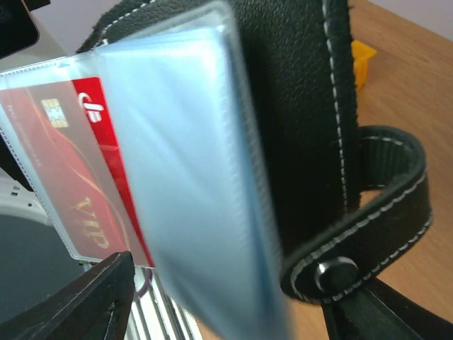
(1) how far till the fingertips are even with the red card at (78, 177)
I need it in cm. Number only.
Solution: 2.8
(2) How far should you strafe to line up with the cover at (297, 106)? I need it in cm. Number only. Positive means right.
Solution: 1.6
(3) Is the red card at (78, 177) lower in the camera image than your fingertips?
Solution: no
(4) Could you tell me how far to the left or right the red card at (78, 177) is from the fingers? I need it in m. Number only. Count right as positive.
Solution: -0.060
